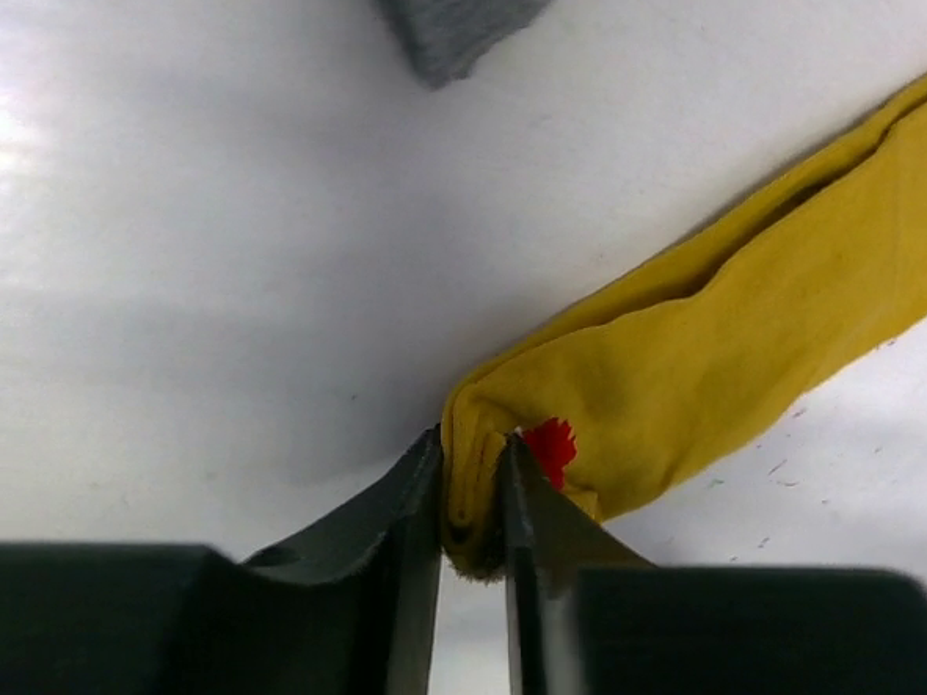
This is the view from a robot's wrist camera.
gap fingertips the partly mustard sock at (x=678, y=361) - 59 mm.
